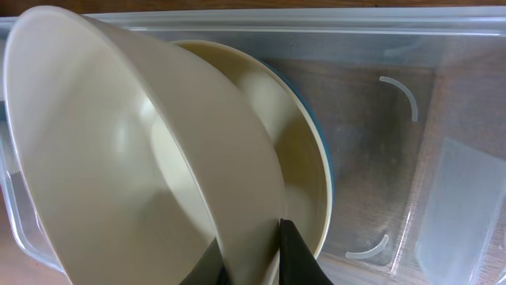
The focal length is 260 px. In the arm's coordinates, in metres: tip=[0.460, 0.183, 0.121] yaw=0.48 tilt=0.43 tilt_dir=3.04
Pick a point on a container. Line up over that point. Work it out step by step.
Container: at (369, 60)
Going straight down, the gripper lands at: (307, 155)
Offset right in the image ≈ 0.041 m
Offset up in the image ≈ 0.075 m
Image right, in the arm's axes = (cos(yaw), sin(yaw)) = (cos(0.48), sin(0.48)) = (0.887, 0.462)
Image up, in the arm's axes = (-sin(yaw), cos(yaw)) = (-0.462, 0.887)
Move = offset right * image right + offset up * image up = 0.041 * (0.887, 0.462) + 0.075 * (-0.462, 0.887) = (0.002, 0.085) m
New position = tip + move = (0.460, 0.183) + (0.002, 0.085) = (0.462, 0.268) m
Distance to move = sqrt(0.002^2 + 0.085^2) = 0.085 m
Lined up before moving (within 0.02 m)? 0.085 >= 0.02, so no
